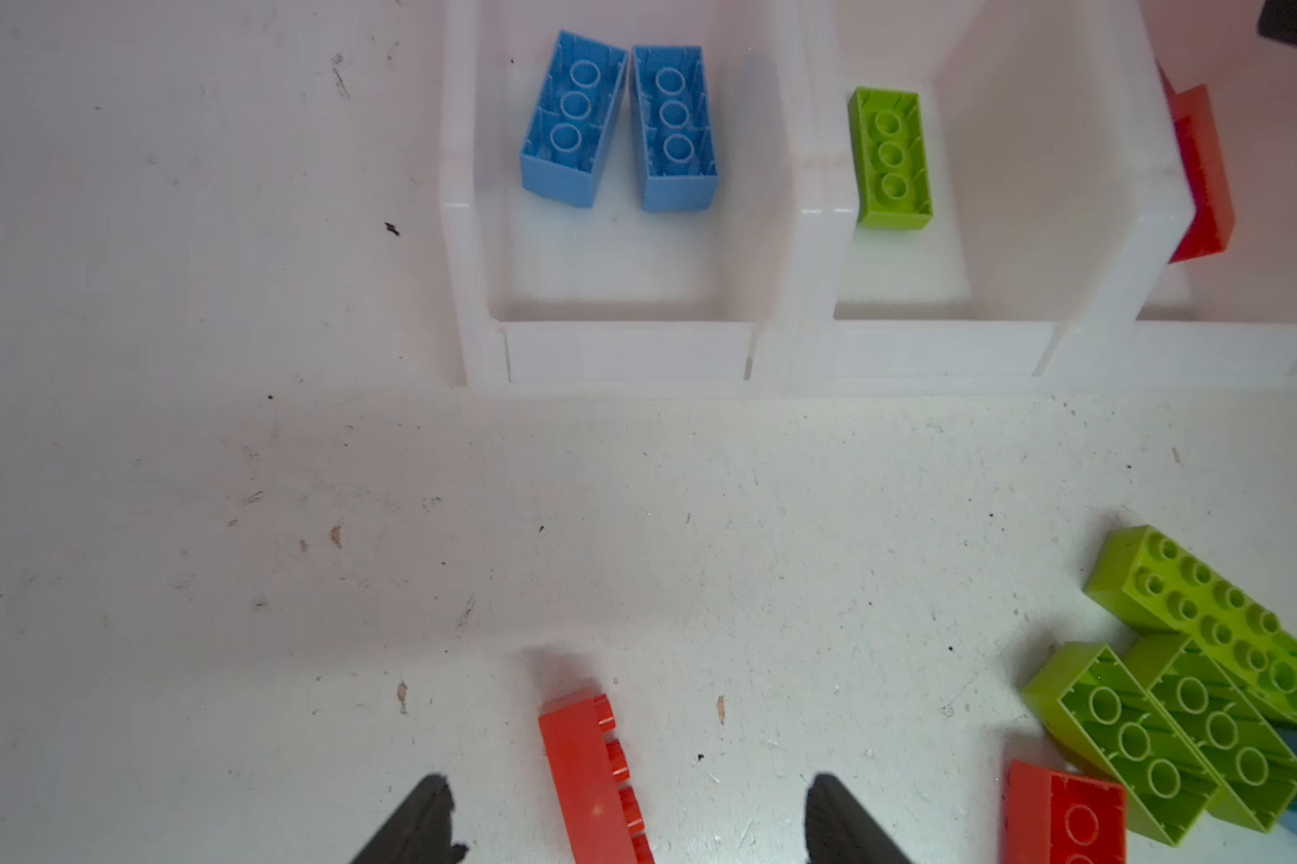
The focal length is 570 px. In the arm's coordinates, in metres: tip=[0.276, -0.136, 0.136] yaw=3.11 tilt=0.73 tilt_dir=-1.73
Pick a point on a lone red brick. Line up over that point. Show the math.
Lone red brick: pixel (595, 808)
Going straight down, the gripper lands at: (589, 731)
Error right in the picture ≈ 0.002 m
Error up in the picture ≈ -0.022 m
Picture right, in the arm's axes = (cos(yaw), sin(yaw)) = (cos(3.11), sin(3.11)) = (-1.000, 0.032)
Picture up, in the arm's axes = (-sin(yaw), cos(yaw)) = (-0.032, -1.000)
Move = error right * picture right + error up * picture up = 0.002 * (-1.000, 0.032) + (-0.022) * (-0.032, -1.000) = (-0.001, 0.022) m
Goal = tip + move = (0.276, -0.136) + (-0.001, 0.022) = (0.275, -0.114) m
Length of the move = sqrt((-0.001)^2 + 0.022^2) = 0.022 m
Lined up to begin with (within 0.02 m)? 0.022 >= 0.02, so no
